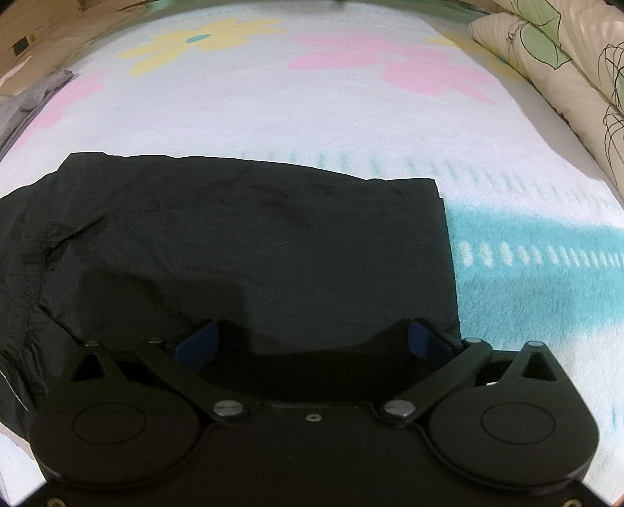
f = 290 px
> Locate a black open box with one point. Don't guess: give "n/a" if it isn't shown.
n/a
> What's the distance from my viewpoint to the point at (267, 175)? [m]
0.173
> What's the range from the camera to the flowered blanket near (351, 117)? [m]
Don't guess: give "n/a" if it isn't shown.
0.236
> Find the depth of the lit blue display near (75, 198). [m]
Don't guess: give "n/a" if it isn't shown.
n/a
